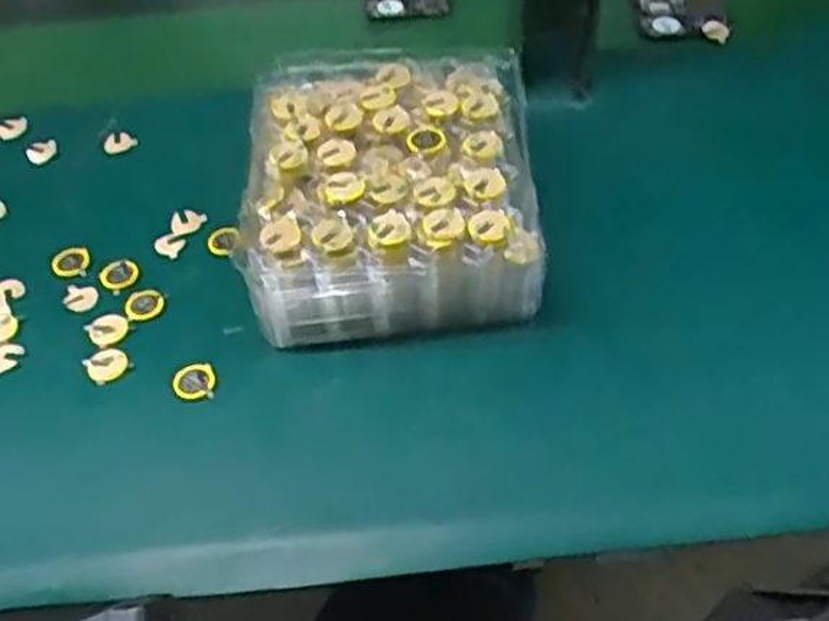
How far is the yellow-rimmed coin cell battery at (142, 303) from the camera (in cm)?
45.9
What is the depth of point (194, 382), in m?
0.420
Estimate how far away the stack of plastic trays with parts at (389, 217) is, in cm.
47.1
